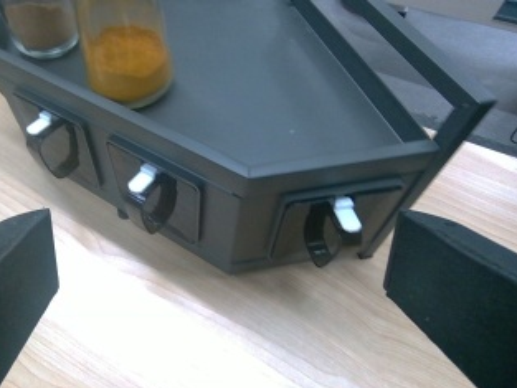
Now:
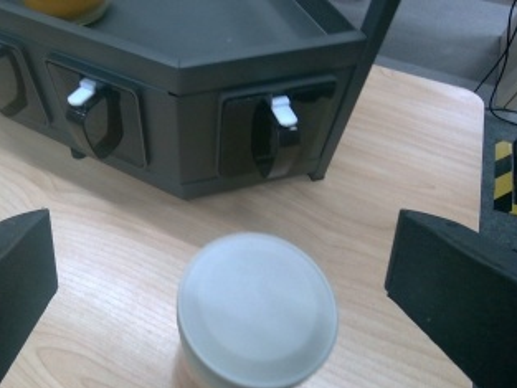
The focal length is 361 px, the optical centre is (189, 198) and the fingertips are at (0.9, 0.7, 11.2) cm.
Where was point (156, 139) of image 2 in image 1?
[211, 224]
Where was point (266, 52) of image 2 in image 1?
[336, 162]
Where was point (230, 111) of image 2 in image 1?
[291, 211]
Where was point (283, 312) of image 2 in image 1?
out of view
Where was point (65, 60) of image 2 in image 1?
[127, 144]
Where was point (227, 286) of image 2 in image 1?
out of view
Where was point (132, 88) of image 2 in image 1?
[195, 182]
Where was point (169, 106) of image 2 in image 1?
[230, 202]
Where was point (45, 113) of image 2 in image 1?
[97, 176]
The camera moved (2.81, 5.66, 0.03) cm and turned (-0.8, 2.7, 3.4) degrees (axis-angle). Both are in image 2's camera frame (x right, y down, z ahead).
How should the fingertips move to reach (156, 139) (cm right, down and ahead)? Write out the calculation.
In image 1: (211, 224)
Lens distortion: small
With the camera's turn undone = (211, 224) rotated by (0.8, -2.7, -3.4) degrees = (195, 218)
Shift in y = 218 - 139 = 79 px
Pixels from centre = 218 - 198 = 20 px
Depth = (focal length * move down - pixels from centre * move ahead) / shift = (361 * 5.66 - 20 * 0.03) / 79 = (2043.26 - 0.6) / 79 = 2042.66 / 79 = 25.9 cm
Right of the camera = (x - centre x) * depth / focal length = (156 - 189) * 25.9 / 361 = -2.4 cm
Down from the camera = (y - centre y) * depth / focal length = (139 - 198) * 25.9 / 361 = -4.2 cm
From the fingertips = (right, down, depth) - fingertips = (-2.4, -4.2, 25.9) - (0.9, 0.7, 11.2) = (-3.3, -4.9, 14.7) cm
Between the fingers? no
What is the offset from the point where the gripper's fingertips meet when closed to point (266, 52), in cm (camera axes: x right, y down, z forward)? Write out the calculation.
In image 1: (336, 162)
Lens distortion: small
With the camera's turn undone = (336, 162) rotated by (0.8, -2.7, -3.4) degrees = (314, 150)
Shift in y = 150 - 52 = 98 px
Pixels from centre = 150 - 198 = -48 px
Depth = (focal length * move down - pixels from centre * move ahead) / shift = (361 * 5.66 - (-48) * 0.03) / 98 = (2043.26 - (-1.44)) / 98 = 2044.7 / 98 = 20.9 cm
Right of the camera = (x - centre x) * depth / focal length = (266 - 189) * 20.9 / 361 = 4.5 cm
Down from the camera = (y - centre y) * depth / focal length = (52 - 198) * 20.9 / 361 = -8.5 cm
From the fingertips = (right, down, depth) - fingertips = (4.5, -8.5, 20.9) - (0.9, 0.7, 11.2) = (3.6, -9.2, 9.7) cm
Between the fingers? no
